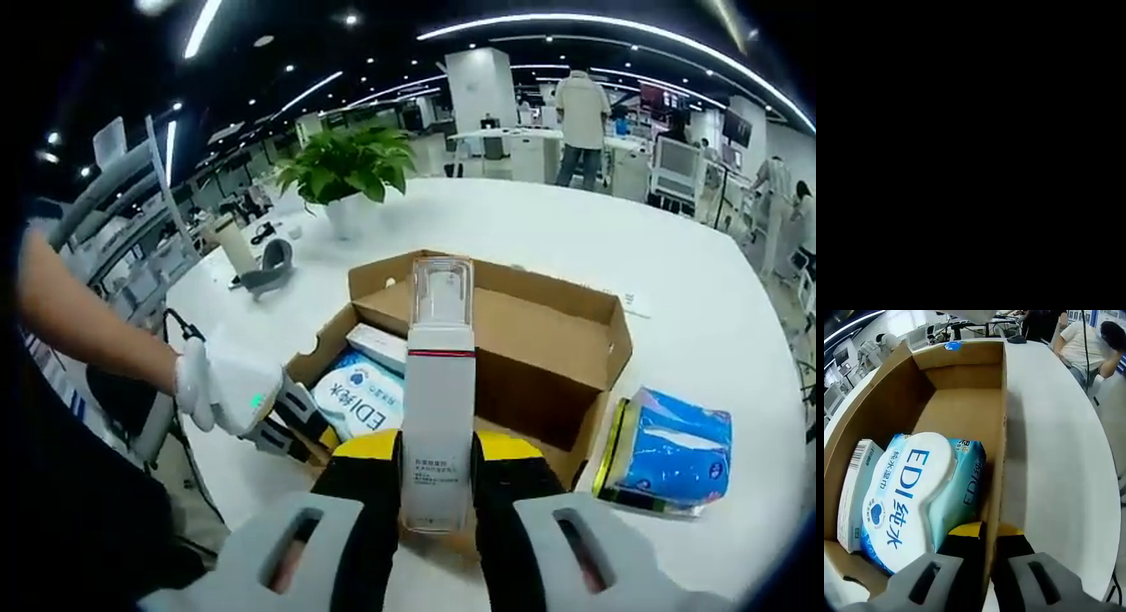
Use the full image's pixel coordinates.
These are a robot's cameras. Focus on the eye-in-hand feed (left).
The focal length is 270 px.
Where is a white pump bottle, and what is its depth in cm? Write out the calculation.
Pixel: (437, 408)
Opposite edges: (404, 394), (474, 396)
Size in pixels = √((474 − 404)² + (396 − 394)²) = 70 px
Actual size ≈ 2.7 cm
Distance = focal length × actual size / size in pixels = 270 × 2.7 / 70 = 10.4 cm
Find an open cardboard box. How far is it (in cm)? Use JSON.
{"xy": [561, 334], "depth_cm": 26.0}
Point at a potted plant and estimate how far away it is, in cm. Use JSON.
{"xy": [347, 166], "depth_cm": 55.6}
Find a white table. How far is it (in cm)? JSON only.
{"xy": [561, 229], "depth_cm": 55.5}
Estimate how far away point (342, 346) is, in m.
0.31
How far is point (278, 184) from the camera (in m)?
0.58
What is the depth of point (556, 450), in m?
0.22
